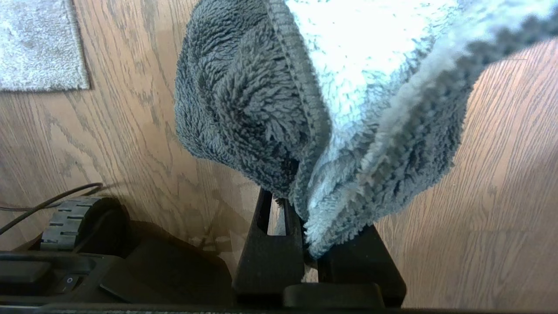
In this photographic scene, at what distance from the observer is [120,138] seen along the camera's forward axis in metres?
0.484

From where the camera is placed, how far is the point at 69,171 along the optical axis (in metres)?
0.509

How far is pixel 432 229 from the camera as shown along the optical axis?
0.557 metres

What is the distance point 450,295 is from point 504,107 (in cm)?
41.7

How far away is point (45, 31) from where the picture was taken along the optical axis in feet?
1.308

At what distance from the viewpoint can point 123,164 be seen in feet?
1.649

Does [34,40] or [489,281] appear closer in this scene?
[34,40]

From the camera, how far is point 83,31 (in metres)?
0.417

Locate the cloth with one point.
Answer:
(371,56)

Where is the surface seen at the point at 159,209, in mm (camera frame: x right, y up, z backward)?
(-225, -105, -540)

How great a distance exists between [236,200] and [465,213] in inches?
17.74

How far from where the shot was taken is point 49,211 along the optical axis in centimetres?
54.3

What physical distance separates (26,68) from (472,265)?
34.36 inches

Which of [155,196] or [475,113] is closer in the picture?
[475,113]

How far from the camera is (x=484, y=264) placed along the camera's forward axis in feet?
1.854

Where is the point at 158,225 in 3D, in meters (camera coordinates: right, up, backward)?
(-0.234, -0.138, -0.554)

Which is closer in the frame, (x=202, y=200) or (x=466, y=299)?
(x=202, y=200)

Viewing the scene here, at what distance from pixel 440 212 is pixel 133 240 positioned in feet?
2.013
